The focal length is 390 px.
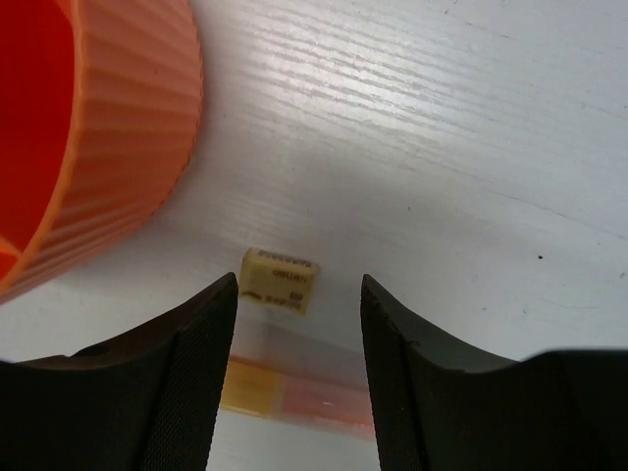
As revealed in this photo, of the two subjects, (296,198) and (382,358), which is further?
(296,198)

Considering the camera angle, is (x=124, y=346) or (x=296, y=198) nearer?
(x=124, y=346)

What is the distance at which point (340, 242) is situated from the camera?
171 millimetres

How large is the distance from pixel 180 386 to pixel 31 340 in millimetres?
159

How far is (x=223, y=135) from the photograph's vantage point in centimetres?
16.3

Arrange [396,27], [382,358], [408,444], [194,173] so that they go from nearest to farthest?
[408,444]
[382,358]
[396,27]
[194,173]

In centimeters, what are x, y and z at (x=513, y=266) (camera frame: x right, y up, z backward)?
(8.8, -1.1, -16.9)

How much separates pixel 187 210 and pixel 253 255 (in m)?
0.036

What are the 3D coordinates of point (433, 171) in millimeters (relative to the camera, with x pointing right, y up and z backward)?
(50, 29, -160)

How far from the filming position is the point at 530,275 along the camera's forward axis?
169 mm

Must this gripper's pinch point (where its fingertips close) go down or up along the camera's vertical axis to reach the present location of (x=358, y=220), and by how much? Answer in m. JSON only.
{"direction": "up", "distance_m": 0.026}

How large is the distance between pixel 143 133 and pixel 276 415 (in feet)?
0.449

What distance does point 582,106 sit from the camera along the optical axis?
5.91 inches

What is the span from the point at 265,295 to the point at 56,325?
113mm

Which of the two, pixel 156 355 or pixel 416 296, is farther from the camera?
pixel 416 296

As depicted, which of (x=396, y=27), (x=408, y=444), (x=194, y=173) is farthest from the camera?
(x=194, y=173)

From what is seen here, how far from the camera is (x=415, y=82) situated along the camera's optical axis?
152mm

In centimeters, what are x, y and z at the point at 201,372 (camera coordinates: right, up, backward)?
(-3.0, -3.5, -10.2)

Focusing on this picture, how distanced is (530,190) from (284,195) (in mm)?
104

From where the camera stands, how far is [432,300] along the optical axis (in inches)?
6.90

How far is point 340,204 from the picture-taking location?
0.547ft

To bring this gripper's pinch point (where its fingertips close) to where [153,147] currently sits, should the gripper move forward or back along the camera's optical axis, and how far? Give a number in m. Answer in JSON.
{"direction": "back", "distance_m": 0.041}

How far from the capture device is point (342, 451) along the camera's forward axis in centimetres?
20.0

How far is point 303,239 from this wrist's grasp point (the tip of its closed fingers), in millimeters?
28

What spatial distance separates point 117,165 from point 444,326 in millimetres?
150

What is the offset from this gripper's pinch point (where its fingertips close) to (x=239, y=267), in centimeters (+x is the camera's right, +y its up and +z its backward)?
(-2.8, 0.5, -2.8)

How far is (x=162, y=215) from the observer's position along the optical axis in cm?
17.3
